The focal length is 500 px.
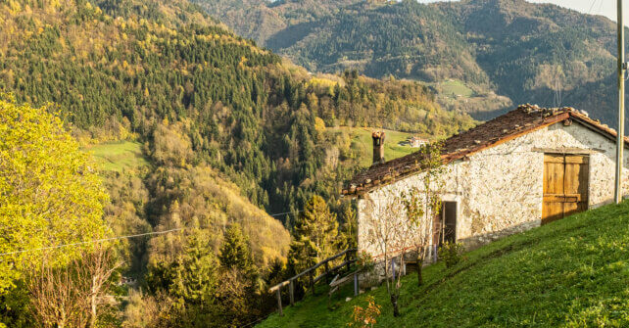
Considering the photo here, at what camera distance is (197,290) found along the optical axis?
186ft

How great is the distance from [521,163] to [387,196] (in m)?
6.17

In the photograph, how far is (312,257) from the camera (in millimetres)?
61244

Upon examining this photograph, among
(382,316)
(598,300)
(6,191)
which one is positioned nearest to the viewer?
(598,300)

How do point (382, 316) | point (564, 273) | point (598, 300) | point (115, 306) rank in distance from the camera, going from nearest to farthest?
1. point (598, 300)
2. point (564, 273)
3. point (382, 316)
4. point (115, 306)

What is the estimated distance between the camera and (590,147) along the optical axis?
73.5 ft

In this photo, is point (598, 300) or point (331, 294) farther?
point (331, 294)

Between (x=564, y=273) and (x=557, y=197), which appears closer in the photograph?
(x=564, y=273)

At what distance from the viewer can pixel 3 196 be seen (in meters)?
21.6

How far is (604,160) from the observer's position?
22.5 m

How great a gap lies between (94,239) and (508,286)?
17.9 metres

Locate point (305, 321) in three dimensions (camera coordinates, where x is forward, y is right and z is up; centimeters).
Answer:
(2197, -42, -671)

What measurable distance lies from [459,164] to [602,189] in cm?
647

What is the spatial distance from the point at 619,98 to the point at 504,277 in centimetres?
993

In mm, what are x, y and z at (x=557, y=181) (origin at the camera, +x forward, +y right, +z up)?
(22524, 10641, -739)

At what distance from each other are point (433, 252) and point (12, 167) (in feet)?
62.4

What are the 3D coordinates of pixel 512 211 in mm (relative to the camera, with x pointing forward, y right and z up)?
(22246, 8558, -2042)

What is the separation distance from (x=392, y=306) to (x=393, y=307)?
43.7 inches

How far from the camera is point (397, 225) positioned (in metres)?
17.4

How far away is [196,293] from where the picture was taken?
56.5m

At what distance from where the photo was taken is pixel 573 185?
2252 centimetres

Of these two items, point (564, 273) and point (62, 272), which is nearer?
point (564, 273)

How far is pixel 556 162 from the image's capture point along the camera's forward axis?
73.8ft
